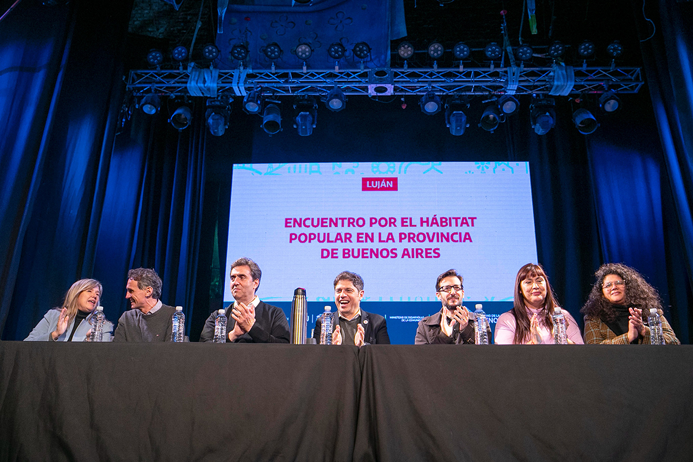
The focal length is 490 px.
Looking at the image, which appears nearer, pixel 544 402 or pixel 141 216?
pixel 544 402

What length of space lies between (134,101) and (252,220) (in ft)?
5.30

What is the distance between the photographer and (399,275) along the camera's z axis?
14.8ft

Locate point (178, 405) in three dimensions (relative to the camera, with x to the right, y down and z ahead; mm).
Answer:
(-491, 511, 1441)

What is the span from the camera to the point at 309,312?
445 centimetres

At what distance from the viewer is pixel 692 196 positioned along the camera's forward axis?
3285 mm

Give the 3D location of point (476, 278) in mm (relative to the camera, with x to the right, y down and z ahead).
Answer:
(1179, 426, 4461)

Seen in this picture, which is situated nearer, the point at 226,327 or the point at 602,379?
the point at 602,379

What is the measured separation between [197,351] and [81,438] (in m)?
0.40

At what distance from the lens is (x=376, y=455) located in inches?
54.8

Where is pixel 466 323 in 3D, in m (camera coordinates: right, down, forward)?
(0.51, 0.40, 2.11)

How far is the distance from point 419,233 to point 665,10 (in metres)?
2.47

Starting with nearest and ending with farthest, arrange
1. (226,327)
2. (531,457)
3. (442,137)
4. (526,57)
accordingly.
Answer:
(531,457), (226,327), (526,57), (442,137)

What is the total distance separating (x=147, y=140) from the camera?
4848 millimetres

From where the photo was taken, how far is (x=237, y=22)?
4.43 m

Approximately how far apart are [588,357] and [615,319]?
3.97ft

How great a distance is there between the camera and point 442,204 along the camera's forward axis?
468 cm

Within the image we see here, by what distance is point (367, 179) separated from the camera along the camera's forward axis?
480 cm

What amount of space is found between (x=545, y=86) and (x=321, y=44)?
2083 millimetres

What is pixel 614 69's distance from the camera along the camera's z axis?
14.3ft

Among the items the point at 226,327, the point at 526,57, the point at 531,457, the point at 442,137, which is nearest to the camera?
the point at 531,457

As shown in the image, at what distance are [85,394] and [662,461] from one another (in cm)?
166
